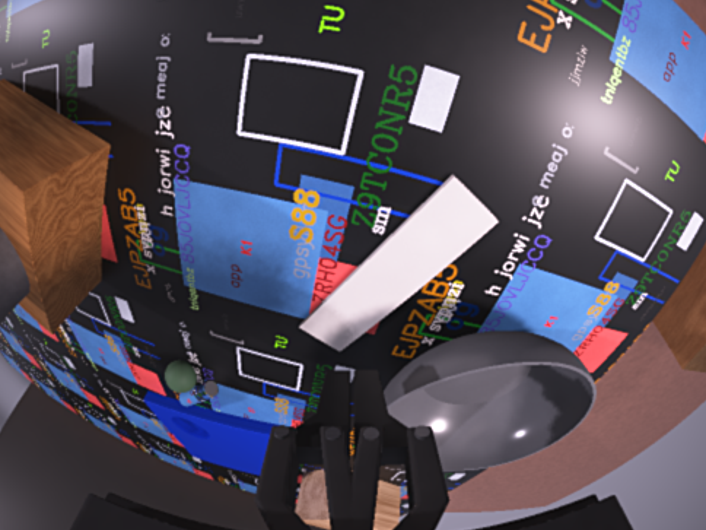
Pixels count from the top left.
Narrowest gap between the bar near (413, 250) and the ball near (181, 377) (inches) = 4
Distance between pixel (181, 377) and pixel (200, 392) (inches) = 1
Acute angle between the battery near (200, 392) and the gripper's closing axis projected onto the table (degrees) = 38
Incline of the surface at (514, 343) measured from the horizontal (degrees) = 75
